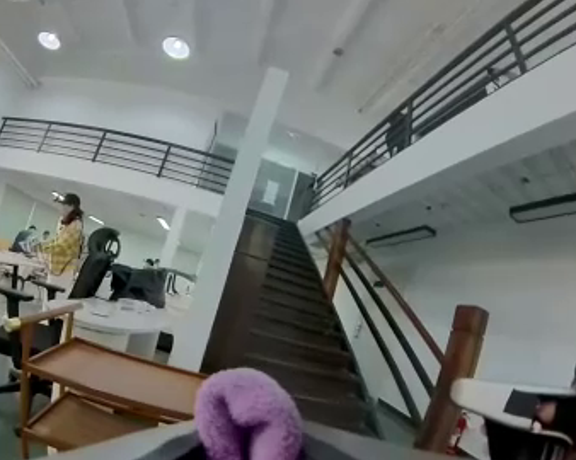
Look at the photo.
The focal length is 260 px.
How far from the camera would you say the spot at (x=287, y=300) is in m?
~2.13 meters.
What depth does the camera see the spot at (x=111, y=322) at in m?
~0.66 meters.
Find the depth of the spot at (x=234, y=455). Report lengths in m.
~0.06 meters.
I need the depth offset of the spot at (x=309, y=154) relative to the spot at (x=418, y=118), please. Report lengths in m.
~3.03 meters.
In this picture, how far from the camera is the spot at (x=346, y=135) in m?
~5.31 meters.
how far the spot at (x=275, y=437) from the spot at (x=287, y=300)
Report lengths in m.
~2.14 meters.
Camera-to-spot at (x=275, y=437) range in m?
~0.06 meters.
